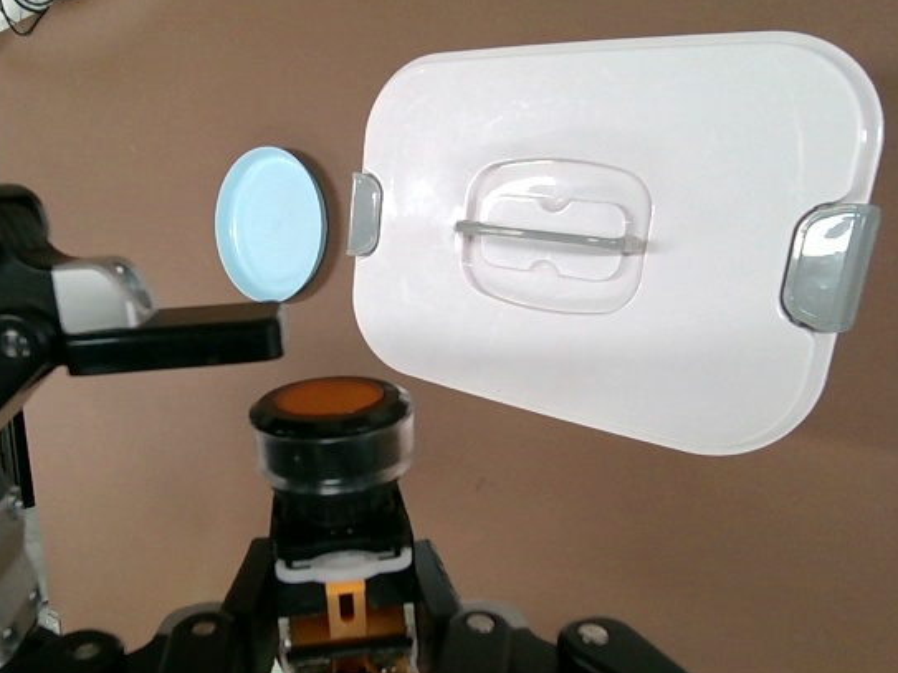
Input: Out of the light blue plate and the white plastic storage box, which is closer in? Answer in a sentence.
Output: When the light blue plate and the white plastic storage box are compared by distance to the camera, the closer is the white plastic storage box.
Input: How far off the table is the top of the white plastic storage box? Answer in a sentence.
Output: The top of the white plastic storage box is 6.2 inches above the table.
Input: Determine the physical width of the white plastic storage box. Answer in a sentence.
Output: The estimated width of the white plastic storage box is 13.0 inches.
